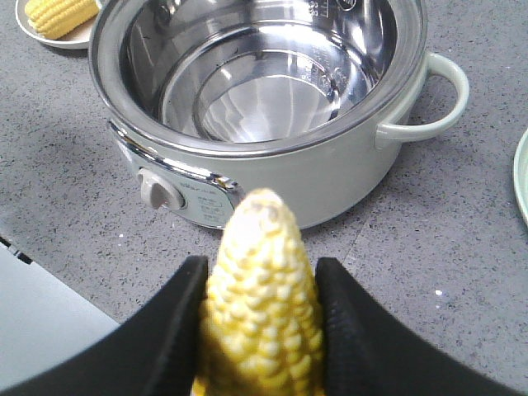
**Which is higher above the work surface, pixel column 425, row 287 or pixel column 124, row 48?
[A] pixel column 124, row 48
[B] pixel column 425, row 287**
A

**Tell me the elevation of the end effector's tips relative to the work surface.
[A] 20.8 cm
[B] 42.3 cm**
A

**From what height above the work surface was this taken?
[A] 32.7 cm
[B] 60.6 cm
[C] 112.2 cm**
A

